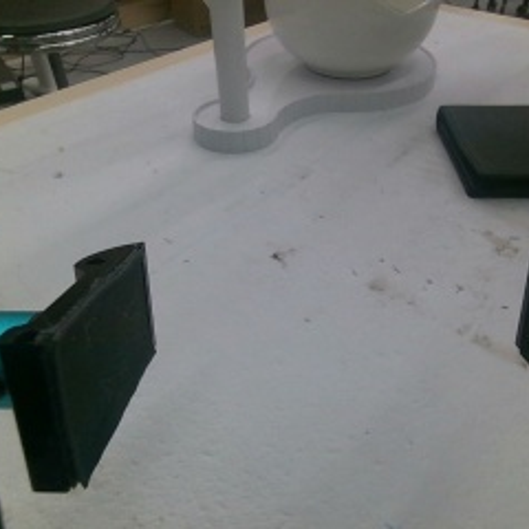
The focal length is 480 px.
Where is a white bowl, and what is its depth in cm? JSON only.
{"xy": [353, 38], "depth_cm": 34.0}
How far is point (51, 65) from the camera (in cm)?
108.6
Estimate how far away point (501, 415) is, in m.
0.176
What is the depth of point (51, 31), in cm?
94.1
